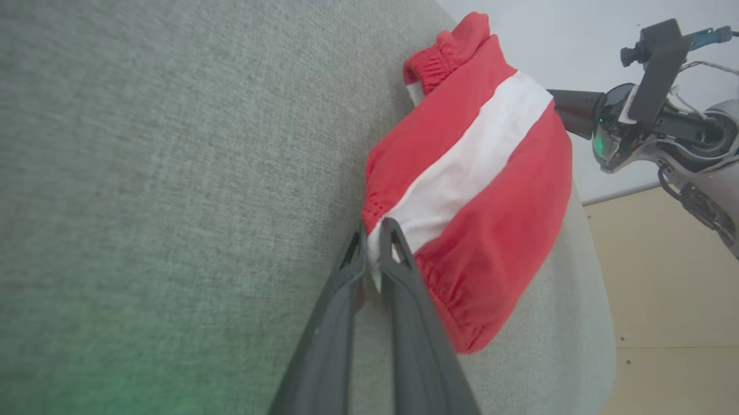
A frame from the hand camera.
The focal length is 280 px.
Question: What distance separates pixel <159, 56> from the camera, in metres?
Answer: 0.082 m

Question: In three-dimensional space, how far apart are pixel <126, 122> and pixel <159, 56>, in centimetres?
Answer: 2.5 cm

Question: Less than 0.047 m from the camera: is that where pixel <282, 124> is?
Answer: No

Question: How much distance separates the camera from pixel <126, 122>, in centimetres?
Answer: 7.3 cm

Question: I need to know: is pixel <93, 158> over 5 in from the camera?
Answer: No

